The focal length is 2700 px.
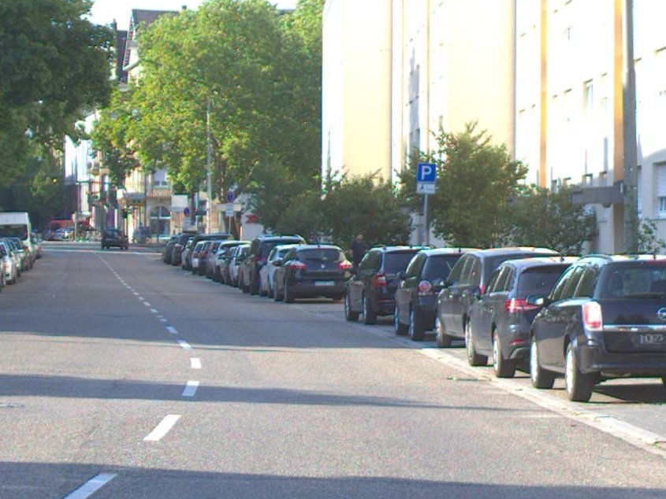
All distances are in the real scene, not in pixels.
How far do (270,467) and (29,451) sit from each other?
1942mm

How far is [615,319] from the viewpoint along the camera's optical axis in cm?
2692

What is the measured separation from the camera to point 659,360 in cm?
2675

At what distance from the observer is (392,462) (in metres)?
19.6

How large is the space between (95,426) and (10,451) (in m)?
2.83

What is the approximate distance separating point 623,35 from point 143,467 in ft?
197

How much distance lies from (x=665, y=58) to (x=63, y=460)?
50.9 meters

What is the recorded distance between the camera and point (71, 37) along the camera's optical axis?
224ft

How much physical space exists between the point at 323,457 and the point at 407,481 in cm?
170

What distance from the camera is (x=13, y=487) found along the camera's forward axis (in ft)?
54.9

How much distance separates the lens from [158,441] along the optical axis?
20544mm

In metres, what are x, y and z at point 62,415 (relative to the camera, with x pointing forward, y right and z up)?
(23.02, -2.30, -1.41)

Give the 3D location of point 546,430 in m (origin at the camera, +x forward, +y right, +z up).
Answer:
(23.79, 1.88, -1.59)

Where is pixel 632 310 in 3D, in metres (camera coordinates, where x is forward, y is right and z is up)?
(26.80, 2.98, -0.61)

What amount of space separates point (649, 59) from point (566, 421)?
4907 cm

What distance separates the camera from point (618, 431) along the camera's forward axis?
23885mm

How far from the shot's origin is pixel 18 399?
25.3 metres

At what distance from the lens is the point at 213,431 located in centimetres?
2184
